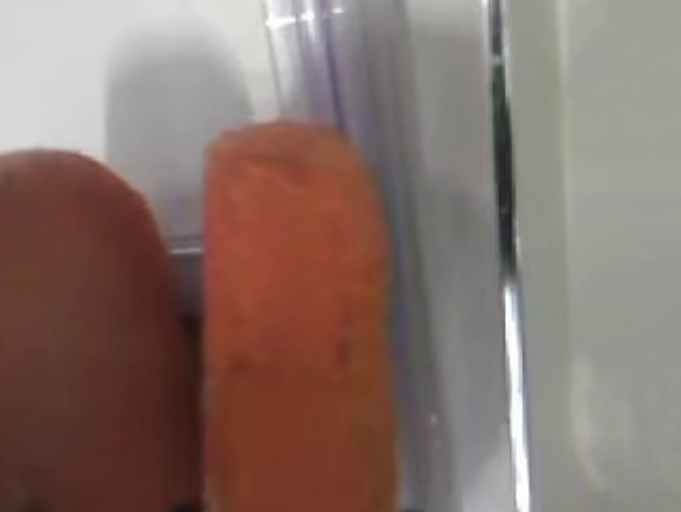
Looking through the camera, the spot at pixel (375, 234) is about 10 cm away.
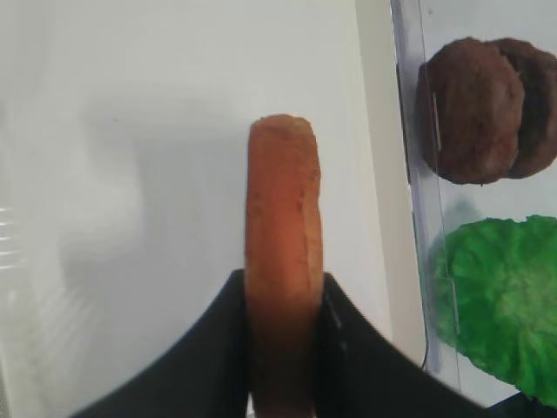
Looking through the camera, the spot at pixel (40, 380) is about 22 cm away.
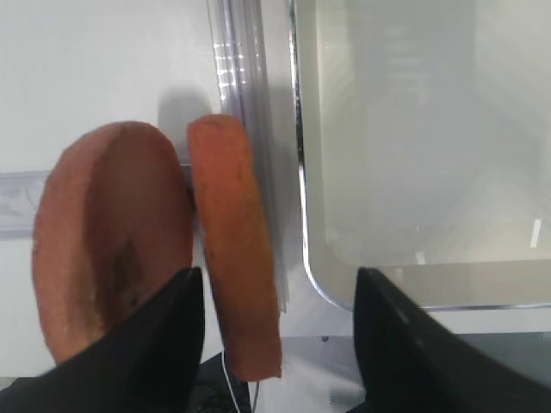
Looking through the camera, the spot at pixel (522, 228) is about 20 cm away.
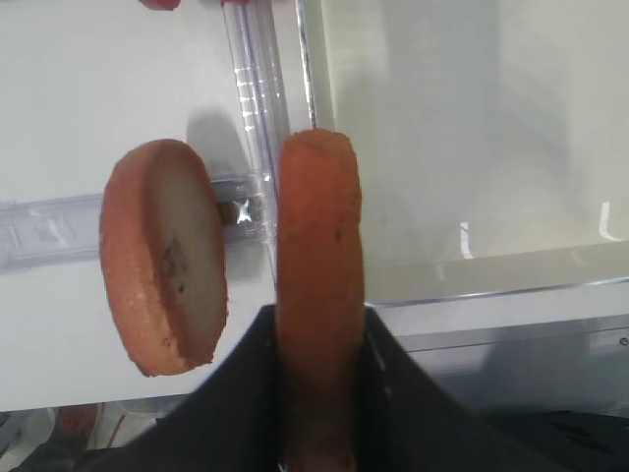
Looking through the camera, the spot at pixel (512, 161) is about 24 cm away.
